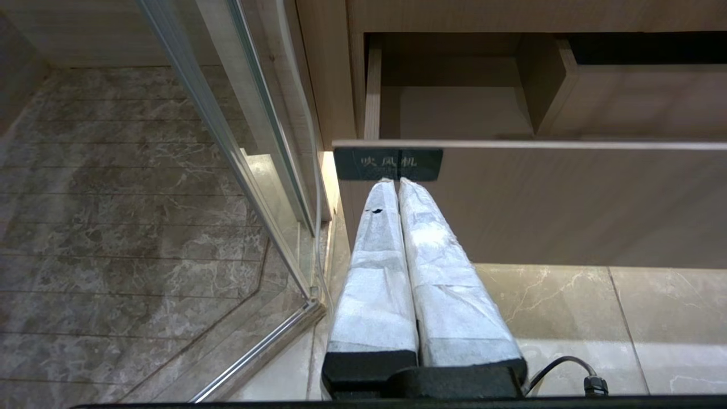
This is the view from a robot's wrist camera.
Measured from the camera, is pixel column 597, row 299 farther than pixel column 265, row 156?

yes

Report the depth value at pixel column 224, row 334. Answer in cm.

62.9

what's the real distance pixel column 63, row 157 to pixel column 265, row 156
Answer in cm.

70.0

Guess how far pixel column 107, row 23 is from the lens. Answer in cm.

89.5

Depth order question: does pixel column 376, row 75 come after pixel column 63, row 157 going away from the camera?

no

